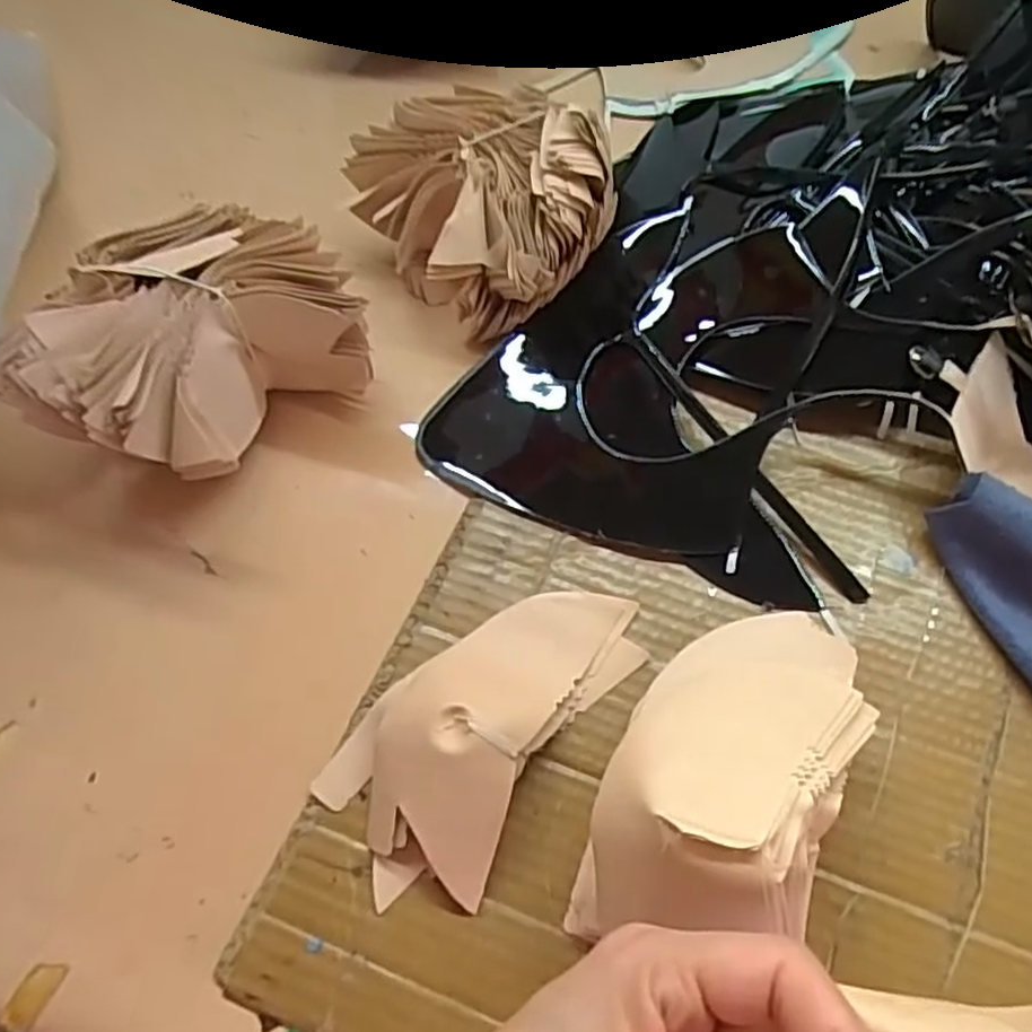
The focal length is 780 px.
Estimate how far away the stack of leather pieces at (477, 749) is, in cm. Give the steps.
Edges: (592, 593), (377, 912)
True size ≈ 17.6 cm
Apparent size = √((592 − 377)² + (912 − 593)²) = 385 px
Distance = focal length × true size ÷ apparent size = 780 × 17.6 ÷ 385 = 35.7 cm
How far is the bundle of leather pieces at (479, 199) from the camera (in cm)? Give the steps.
Edges: (350, 208), (616, 208)
True size ≈ 16.1 cm
Apparent size = 616 − 350 = 266 px
Distance = focal length × true size ÷ apparent size = 780 × 16.1 ÷ 266 = 47.2 cm
